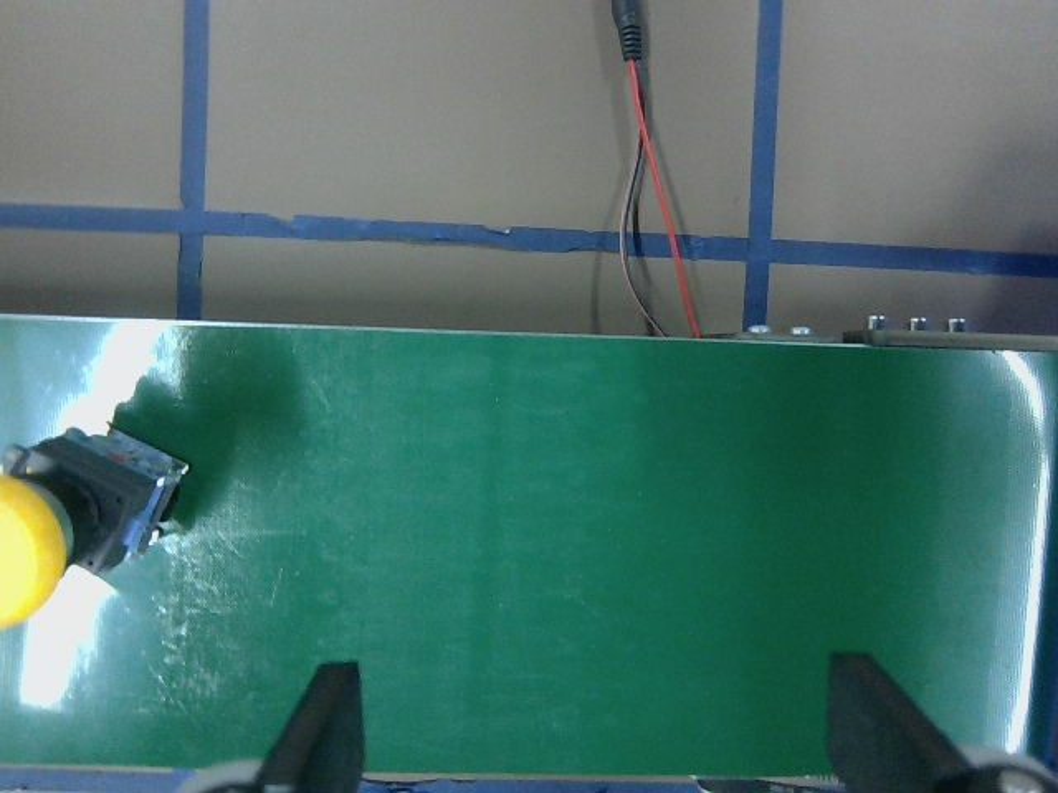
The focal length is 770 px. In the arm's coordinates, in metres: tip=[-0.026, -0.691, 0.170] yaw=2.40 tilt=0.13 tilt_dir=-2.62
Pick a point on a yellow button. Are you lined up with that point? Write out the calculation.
Yellow button: pixel (30, 529)
Where the gripper would land: (558, 571)
Offset right in the image ≈ -0.137 m
Offset up in the image ≈ 0.029 m
Image right, in the arm's axes = (cos(yaw), sin(yaw)) = (cos(2.40), sin(2.40)) = (-0.737, 0.675)
Image up, in the arm's axes = (-sin(yaw), cos(yaw)) = (-0.675, -0.737)
Move = offset right · image right + offset up · image up = -0.137 · (-0.737, 0.675) + 0.029 · (-0.675, -0.737) = (0.081, -0.114) m
New position = tip + move = (-0.026, -0.691) + (0.081, -0.114) = (0.055, -0.805) m
Length of the move = √(0.081² + (-0.114)²) = 0.140 m
Lined up (within 0.02 m)? 0.140 ≥ 0.02, so no
